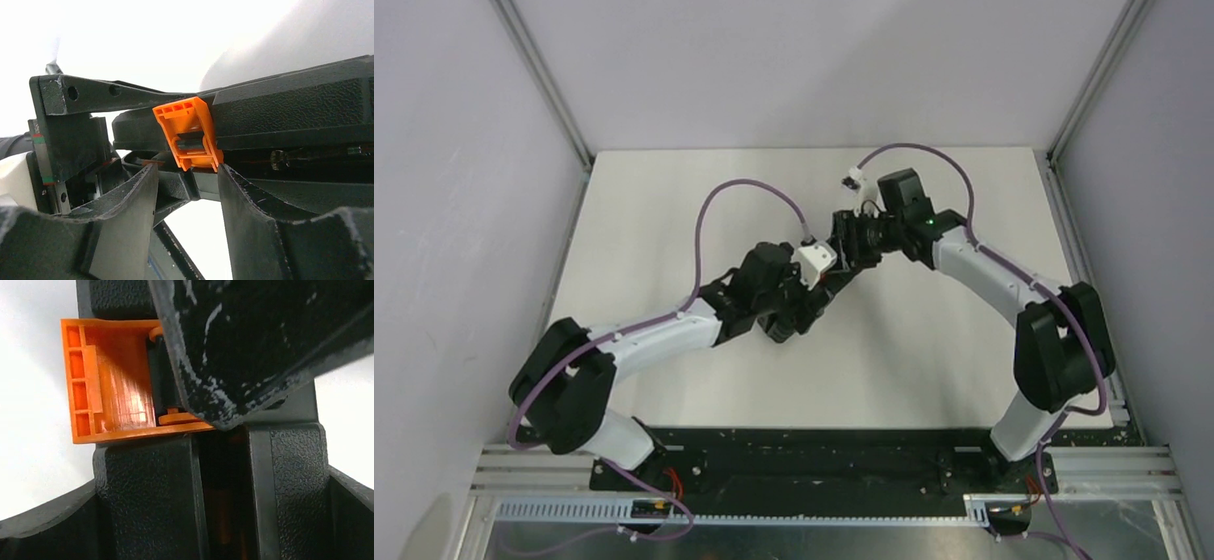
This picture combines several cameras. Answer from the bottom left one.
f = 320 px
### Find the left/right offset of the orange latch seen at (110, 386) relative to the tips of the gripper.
Around 3.6 centimetres to the left.

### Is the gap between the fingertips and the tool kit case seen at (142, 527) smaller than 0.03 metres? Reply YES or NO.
NO

